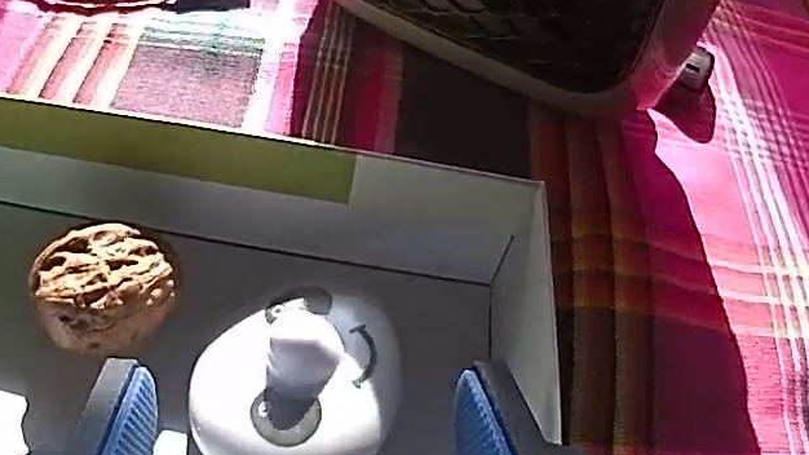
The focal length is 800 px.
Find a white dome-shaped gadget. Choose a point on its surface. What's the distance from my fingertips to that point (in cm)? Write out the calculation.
Where the fingertips would meet: at (302, 402), depth ≈ 12.9 cm
White dome-shaped gadget: at (292, 396), depth ≈ 13.1 cm
Forward = object depth - fingertip depth = 13.1 - 12.9 = 0.2 cm
Right of the fingertips ≈ -0.2 cm
Down from the fingertips ≈ -0.1 cm
Straight-line distance = √(forward² + right² + down²) = √(0.2² + (-0.2)² + (-0.1)²) = 0.3 cm
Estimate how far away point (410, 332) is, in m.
0.165
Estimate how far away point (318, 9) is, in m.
0.236
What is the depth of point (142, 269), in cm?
14.6
